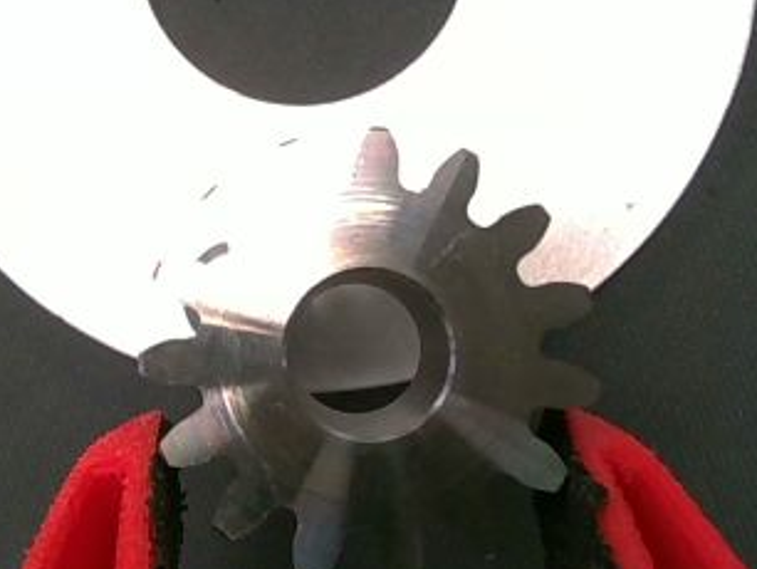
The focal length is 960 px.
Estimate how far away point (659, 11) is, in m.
0.141
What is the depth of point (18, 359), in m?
0.149
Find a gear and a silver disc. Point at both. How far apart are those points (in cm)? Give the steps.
Gear: pixel (461, 392), depth ≈ 8.3 cm
Silver disc: pixel (582, 60), depth ≈ 14.1 cm
Gap in the image plane ≈ 4.9 cm
Depth gap = 14.1 - 8.3 = 5.8 cm
Straight-line distance = √(gap in the image plane² + depth gap²) = √(4.9² + 5.8²) = 7.6 cm
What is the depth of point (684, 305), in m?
0.145
